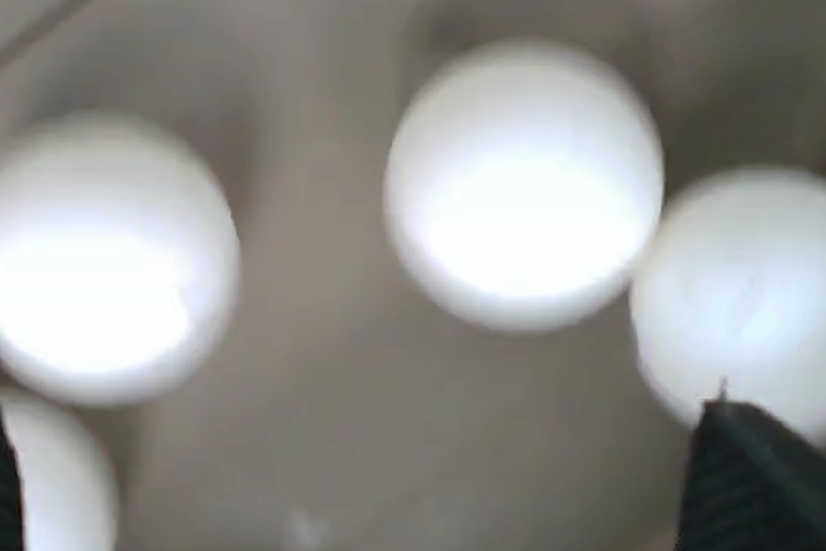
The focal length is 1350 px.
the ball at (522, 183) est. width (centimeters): 3.9
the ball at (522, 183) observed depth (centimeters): 18.8
